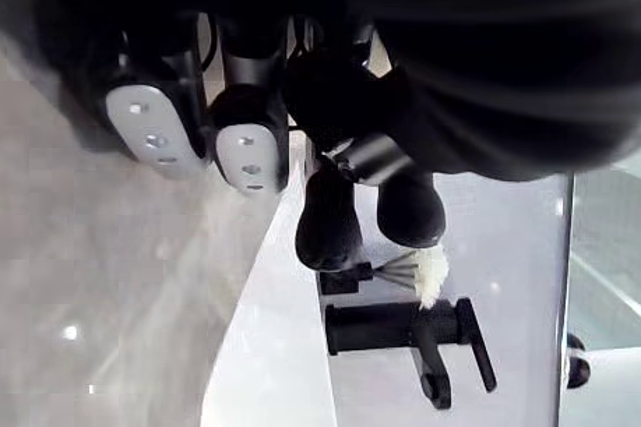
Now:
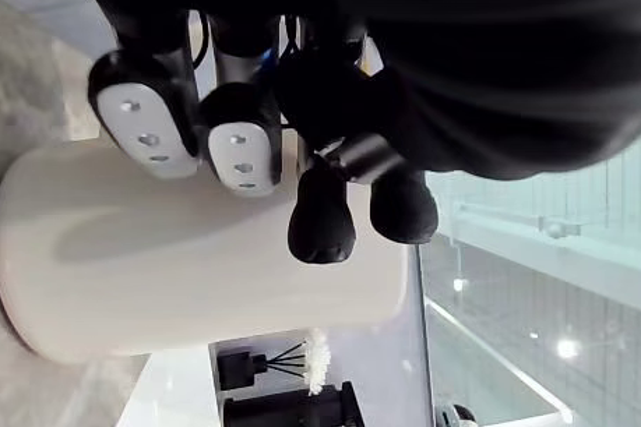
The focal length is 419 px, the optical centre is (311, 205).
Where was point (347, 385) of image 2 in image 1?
[464, 302]
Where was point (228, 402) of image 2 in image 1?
[329, 308]
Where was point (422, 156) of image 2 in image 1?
on the gripper
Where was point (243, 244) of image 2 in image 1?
hidden
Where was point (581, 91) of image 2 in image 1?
on the gripper
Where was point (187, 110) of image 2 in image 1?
on the gripper
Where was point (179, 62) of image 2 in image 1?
on the gripper
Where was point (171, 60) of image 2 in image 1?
on the gripper
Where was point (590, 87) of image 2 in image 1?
on the gripper
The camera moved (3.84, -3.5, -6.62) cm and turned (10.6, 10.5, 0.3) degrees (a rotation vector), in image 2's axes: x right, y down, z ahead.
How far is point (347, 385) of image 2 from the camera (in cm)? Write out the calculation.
Match in image 1: (464, 302)
Lens distortion: small
Without the rotation = (464, 302) rotated by (-10.6, -10.5, -0.3) degrees = (389, 381)
Shift in x = 389 - 347 = 42 px
Pixels from centre = 389 - 311 = 78 px
Depth = (focal length × move right - pixels from centre × move ahead) / shift = (419 × 3.84 - 78 × (-6.62)) / 42 = (1608.96 - (-516.36)) / 42 = 2125.32 / 42 = 50.6 cm
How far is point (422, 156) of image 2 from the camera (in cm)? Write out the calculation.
Match in image 1: it moves with the camera, so can't triangulate
Depth by eye ≈ 7.6 cm
